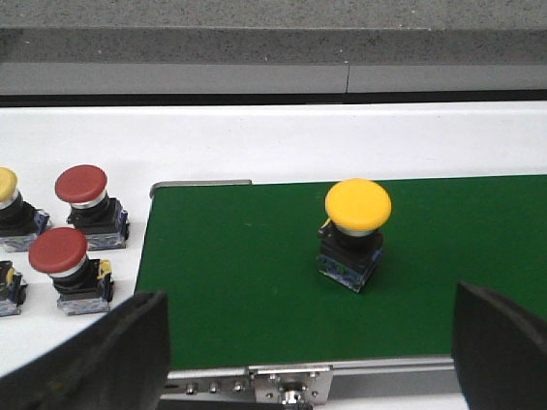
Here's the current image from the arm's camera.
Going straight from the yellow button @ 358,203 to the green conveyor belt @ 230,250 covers 115 mm.
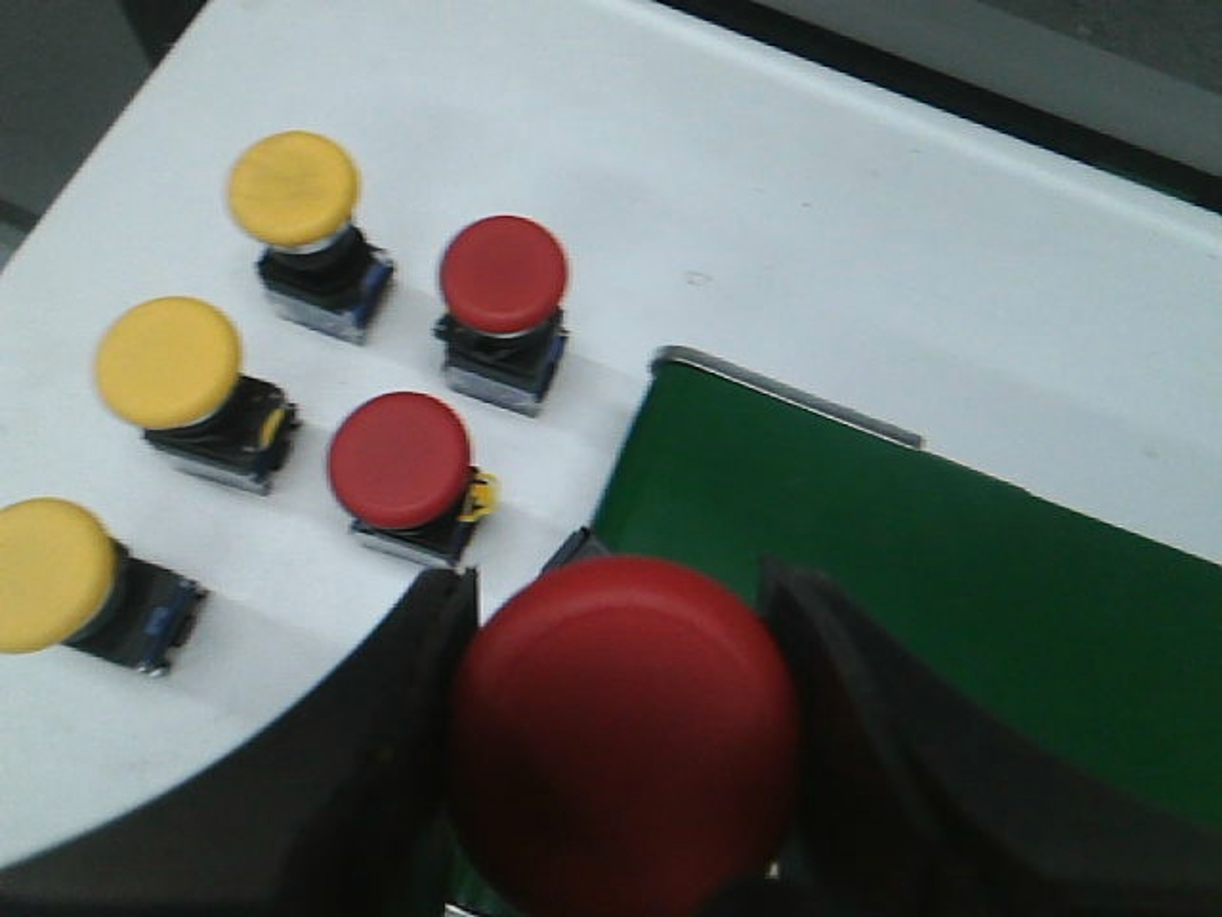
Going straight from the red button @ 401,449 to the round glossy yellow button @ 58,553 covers 86 mm.
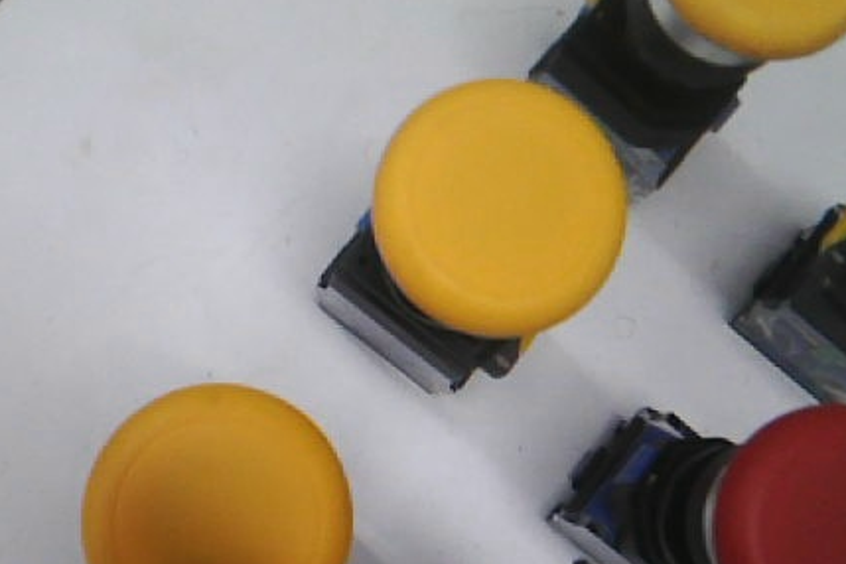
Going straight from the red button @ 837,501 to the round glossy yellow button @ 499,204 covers 66 mm.
